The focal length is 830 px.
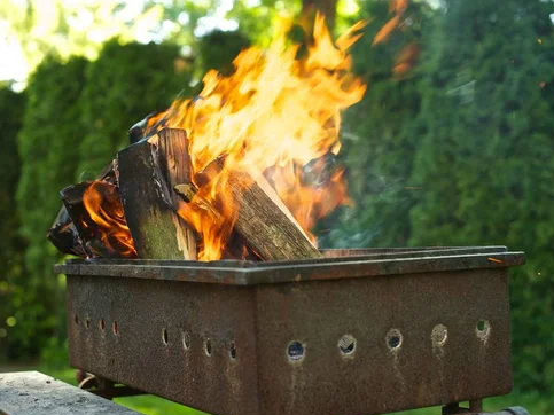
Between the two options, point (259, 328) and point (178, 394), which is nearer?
point (259, 328)

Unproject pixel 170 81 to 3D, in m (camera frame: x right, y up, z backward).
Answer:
(-0.82, 0.96, -6.33)

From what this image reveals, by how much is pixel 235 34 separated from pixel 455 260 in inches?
182

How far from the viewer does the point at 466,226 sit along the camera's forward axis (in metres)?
4.65

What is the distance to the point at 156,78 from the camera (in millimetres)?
6313

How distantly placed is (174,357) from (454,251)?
70cm

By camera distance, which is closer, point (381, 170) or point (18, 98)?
point (381, 170)

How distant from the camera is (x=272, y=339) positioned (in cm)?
160

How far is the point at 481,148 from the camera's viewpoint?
4.65 meters

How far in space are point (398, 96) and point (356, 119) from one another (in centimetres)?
29

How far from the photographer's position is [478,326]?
74.5 inches

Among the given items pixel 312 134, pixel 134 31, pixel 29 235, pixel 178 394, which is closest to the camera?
pixel 178 394

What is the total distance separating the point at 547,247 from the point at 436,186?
69cm

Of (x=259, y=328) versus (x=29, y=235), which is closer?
(x=259, y=328)

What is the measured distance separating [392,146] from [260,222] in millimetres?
2973

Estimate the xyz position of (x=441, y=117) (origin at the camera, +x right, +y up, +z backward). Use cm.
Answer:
(94, 51, -477)

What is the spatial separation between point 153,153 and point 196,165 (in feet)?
0.95

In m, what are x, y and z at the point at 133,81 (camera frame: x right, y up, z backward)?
(-1.10, 0.97, -6.35)

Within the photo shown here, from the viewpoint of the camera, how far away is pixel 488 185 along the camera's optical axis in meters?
4.62

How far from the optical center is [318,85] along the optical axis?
8.34 ft

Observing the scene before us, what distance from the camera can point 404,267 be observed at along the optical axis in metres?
1.74

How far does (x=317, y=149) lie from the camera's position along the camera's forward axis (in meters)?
2.72

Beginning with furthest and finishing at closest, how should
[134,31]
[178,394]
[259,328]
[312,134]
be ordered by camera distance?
1. [134,31]
2. [312,134]
3. [178,394]
4. [259,328]
